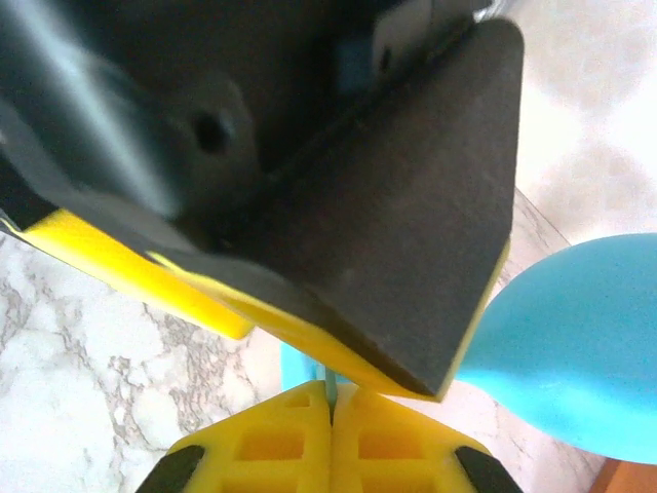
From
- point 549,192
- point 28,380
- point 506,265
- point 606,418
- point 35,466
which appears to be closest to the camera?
point 606,418

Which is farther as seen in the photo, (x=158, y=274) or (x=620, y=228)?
(x=620, y=228)

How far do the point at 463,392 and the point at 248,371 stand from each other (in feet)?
0.61

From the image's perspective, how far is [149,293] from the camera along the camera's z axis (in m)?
0.09

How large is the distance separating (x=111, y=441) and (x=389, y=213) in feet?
0.80

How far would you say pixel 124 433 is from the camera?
0.738ft

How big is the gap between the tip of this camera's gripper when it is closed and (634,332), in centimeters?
8.4

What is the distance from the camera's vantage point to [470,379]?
0.13 metres

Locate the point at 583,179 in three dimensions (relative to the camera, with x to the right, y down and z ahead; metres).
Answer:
(0.373, -0.103, 0.584)

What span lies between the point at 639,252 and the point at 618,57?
0.57 metres

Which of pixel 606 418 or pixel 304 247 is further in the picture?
pixel 606 418

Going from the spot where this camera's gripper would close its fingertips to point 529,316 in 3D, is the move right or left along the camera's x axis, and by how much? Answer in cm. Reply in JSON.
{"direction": "right", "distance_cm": 5.9}

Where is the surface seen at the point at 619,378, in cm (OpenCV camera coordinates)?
(7.9, 3.5, 10.9)

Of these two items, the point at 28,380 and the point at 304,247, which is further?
the point at 28,380

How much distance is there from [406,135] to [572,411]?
0.362 ft

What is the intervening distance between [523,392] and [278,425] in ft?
0.27

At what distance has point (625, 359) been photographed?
0.11 m

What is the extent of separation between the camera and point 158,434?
23.1cm

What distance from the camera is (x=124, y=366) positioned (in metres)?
0.25

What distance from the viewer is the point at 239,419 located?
74mm

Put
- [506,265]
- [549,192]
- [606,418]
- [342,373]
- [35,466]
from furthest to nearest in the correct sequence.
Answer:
[549,192] > [506,265] > [35,466] > [606,418] > [342,373]

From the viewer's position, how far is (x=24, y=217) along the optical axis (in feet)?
0.22

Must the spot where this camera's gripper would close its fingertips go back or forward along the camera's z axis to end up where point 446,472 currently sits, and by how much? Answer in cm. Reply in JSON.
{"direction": "back", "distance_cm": 3.5}

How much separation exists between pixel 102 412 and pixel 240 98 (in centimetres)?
25.1

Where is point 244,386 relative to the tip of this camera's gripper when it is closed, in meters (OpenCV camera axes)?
(-0.057, 0.056, 0.177)

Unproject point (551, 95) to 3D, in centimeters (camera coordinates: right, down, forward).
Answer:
(33.7, -23.3, 60.3)

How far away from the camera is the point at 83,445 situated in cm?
21.4
